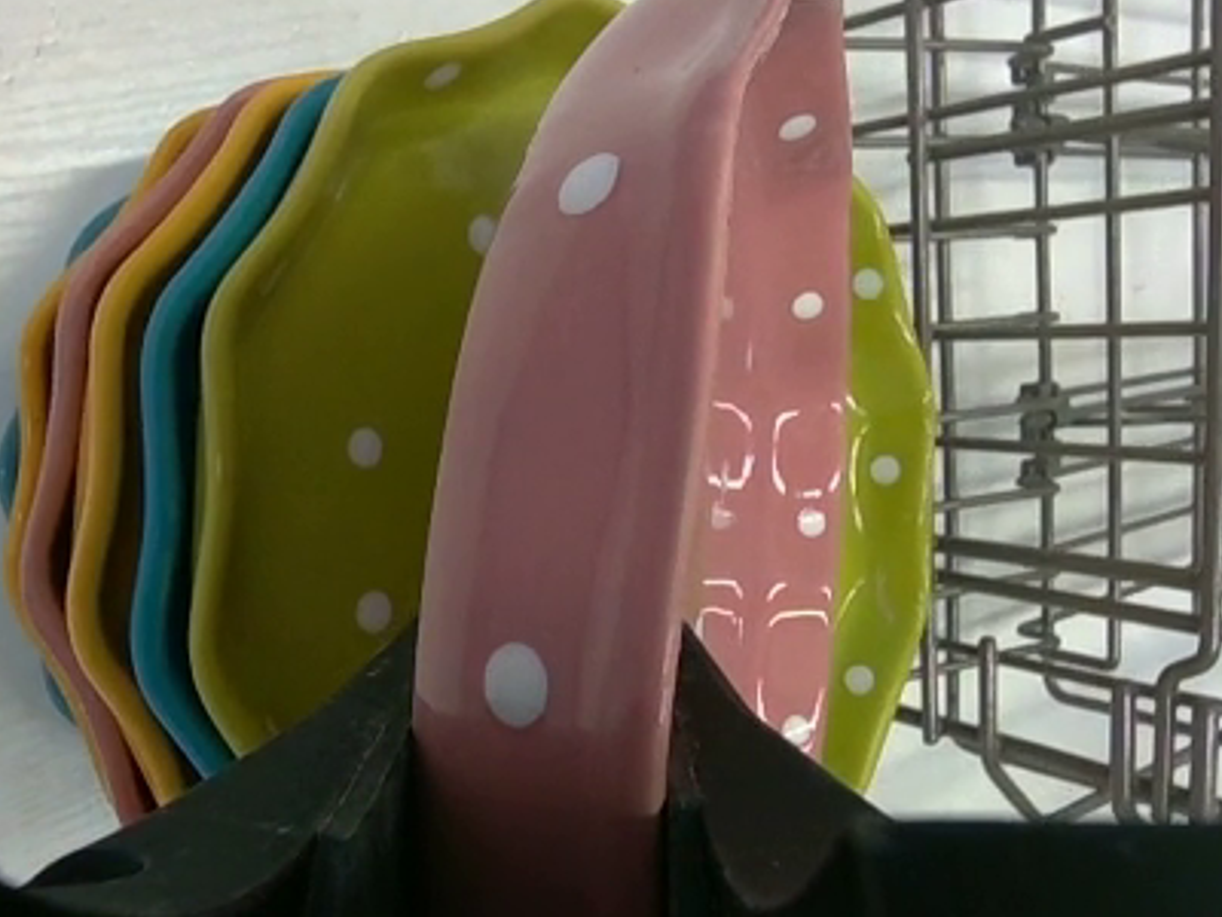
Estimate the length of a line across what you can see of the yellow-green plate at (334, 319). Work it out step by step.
Real size ≈ 12.1 cm
Opposite edges: (222, 731), (454, 35)
Size in pixels = √((454 − 222)² + (731 − 35)²) = 734 px
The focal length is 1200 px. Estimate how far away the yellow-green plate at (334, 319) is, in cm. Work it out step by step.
Distance = focal length × real size ÷ size in pixels = 1200 × 12.1 ÷ 734 = 19.8 cm
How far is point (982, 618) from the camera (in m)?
0.467
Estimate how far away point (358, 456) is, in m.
0.203
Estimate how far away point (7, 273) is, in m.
0.261
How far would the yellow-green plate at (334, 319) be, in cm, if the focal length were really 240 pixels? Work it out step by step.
Distance = focal length × real size ÷ size in pixels = 240 × 12.1 ÷ 734 = 4.0 cm
